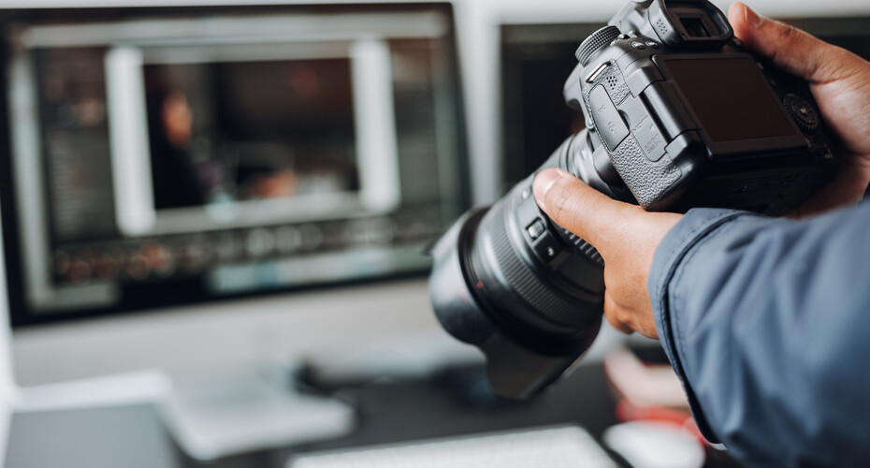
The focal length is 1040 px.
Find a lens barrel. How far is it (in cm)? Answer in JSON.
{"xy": [521, 282], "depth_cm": 58.9}
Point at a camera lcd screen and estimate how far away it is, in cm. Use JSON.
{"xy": [730, 98], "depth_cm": 49.4}
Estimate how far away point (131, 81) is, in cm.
81.9
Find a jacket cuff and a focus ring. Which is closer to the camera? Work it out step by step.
Jacket cuff: at (661, 285), depth ≈ 47.0 cm
Focus ring: at (530, 280), depth ≈ 58.7 cm
Depths: 47.0 < 58.7
Closer to the camera: jacket cuff
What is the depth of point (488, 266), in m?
0.606
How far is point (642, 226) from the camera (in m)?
0.501
